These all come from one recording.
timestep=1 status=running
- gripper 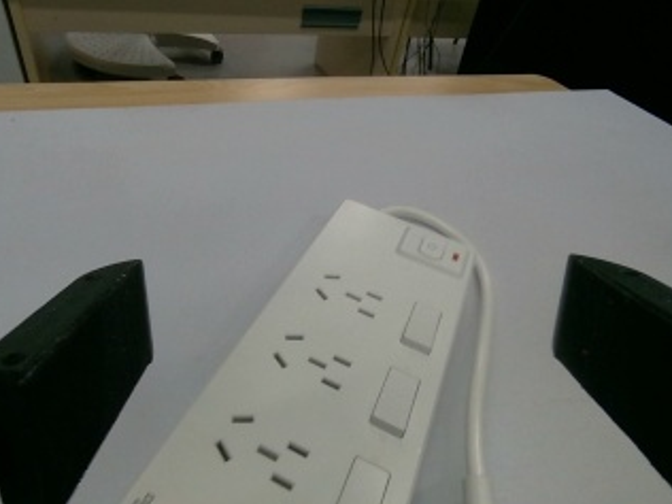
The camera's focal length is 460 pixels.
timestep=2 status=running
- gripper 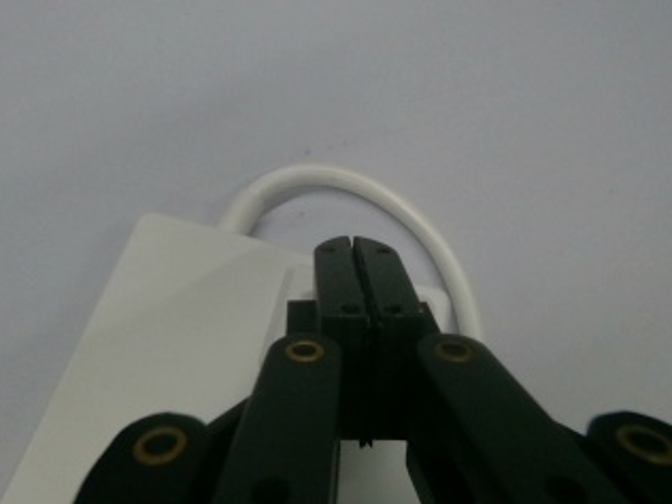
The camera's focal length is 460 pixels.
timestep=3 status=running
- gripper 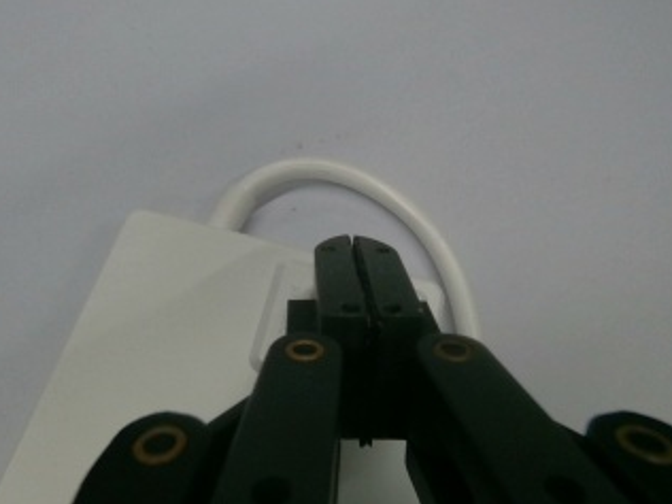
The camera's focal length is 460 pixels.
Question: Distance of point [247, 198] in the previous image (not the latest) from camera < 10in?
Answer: yep

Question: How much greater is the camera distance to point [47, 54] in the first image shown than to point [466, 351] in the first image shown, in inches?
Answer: 58

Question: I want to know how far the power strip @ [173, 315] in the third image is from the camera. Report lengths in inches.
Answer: 4

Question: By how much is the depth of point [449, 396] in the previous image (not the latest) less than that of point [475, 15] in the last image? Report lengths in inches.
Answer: 6

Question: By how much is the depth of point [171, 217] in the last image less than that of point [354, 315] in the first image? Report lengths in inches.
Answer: 4

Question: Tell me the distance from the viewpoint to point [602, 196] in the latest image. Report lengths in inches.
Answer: 7

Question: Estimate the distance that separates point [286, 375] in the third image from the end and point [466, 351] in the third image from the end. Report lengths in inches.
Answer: 4

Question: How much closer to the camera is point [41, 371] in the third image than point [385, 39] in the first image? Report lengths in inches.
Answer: 59

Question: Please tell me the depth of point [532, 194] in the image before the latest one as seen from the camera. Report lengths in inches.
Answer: 7

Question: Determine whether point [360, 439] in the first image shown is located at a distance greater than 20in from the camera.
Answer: nope

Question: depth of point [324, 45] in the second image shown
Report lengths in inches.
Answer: 7

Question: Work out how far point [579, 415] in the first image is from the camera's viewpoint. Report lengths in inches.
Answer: 9

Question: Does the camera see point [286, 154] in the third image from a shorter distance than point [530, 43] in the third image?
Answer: yep

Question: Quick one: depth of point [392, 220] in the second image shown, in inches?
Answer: 6

